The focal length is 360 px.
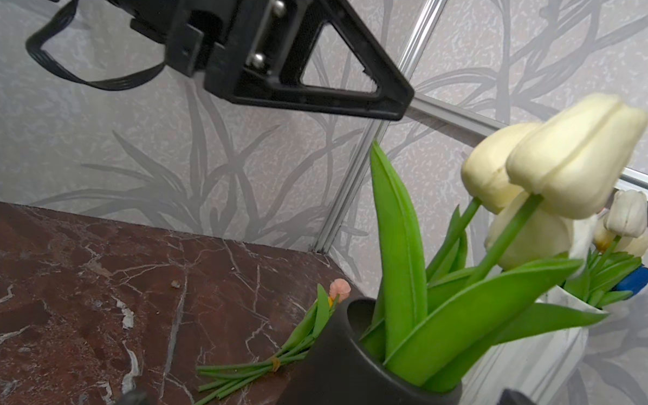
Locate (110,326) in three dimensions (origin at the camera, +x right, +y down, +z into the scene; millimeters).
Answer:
(-234, 127, 398)

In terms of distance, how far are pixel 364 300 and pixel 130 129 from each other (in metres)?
0.57

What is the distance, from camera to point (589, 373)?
1.679ft

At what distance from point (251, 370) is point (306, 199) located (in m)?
0.49

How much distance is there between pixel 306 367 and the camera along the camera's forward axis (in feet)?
0.63

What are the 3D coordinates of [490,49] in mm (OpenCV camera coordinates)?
(321, -279, 712)

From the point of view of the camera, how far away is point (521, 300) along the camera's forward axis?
0.15 metres

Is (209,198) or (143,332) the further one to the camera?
(209,198)

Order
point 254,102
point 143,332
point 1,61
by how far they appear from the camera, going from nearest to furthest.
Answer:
point 254,102 < point 143,332 < point 1,61

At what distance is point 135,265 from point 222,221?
0.28 metres

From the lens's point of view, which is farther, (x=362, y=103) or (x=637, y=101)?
(x=637, y=101)

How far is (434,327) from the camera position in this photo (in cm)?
15.7

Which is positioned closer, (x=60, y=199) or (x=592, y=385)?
(x=592, y=385)

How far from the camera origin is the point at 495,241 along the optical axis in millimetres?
169

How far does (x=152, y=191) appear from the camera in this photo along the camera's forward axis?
682 millimetres

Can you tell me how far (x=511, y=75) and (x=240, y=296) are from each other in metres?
0.60

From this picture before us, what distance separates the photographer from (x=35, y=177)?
22.76 inches

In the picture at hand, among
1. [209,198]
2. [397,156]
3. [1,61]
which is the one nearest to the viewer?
[1,61]

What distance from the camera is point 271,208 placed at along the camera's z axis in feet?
2.74

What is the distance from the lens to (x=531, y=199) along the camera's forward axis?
157 mm

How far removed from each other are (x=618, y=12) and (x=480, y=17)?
0.23 m

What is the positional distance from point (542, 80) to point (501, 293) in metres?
0.61

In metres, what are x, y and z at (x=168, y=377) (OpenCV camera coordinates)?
(-0.160, 0.169, 0.375)
